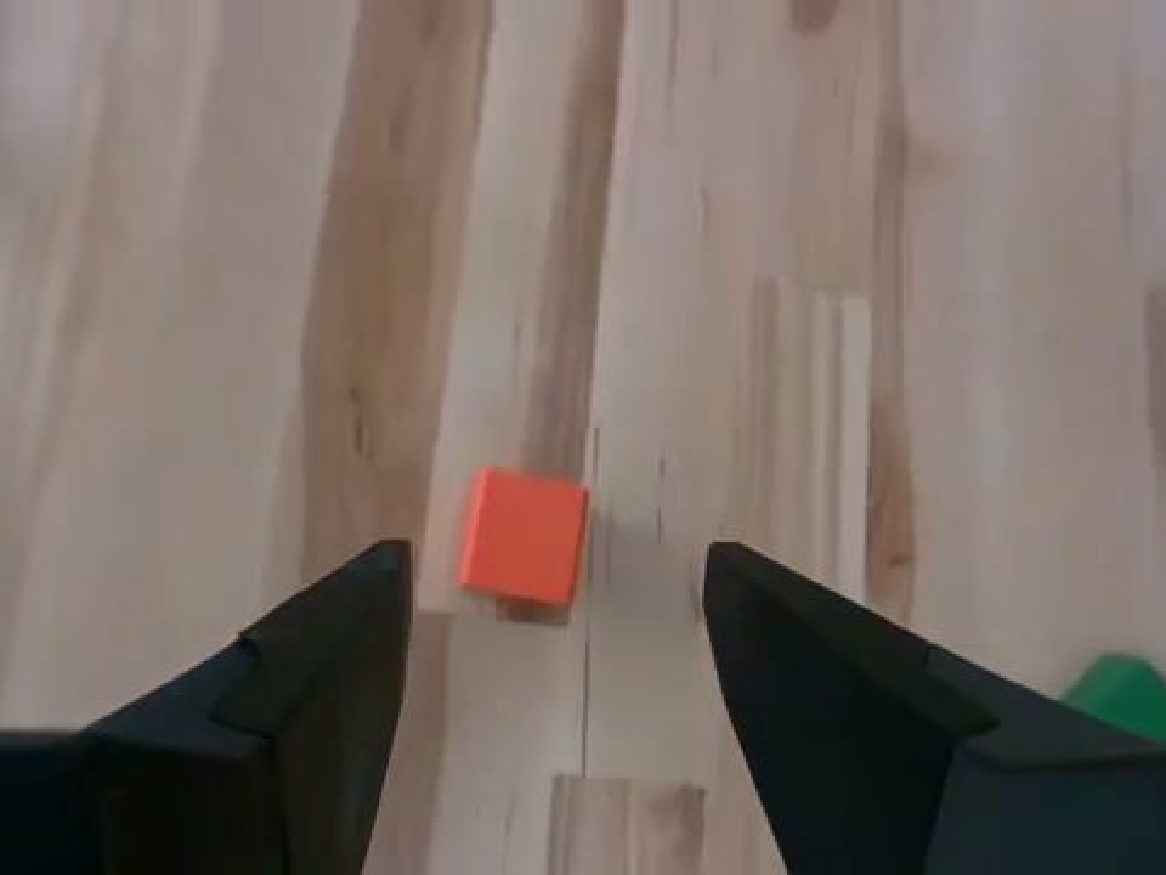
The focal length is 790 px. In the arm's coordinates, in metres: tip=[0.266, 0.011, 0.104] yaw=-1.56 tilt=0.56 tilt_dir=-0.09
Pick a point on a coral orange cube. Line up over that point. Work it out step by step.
Coral orange cube: pixel (521, 533)
Spot straight below the gripper: (520, 595)
Gap right in the picture ≈ 0.000 m
Gap up in the picture ≈ 0.015 m
Picture right, in the arm's axes = (cos(yaw), sin(yaw)) = (cos(-1.56), sin(-1.56)) = (0.011, -1.000)
Picture up, in the arm's axes = (-sin(yaw), cos(yaw)) = (1.000, 0.011)
Move = gap right × picture right + gap up × picture up = 0.000 × (0.011, -1.000) + 0.015 × (1.000, 0.011) = (0.015, 0.000) m
New position = tip + move = (0.266, 0.011) + (0.015, 0.000) = (0.281, 0.011) m
Length of the move = √(0.015² + 0.000²) = 0.015 m
Already lined up (within 0.02 m)? 0.015 < 0.02, so yes
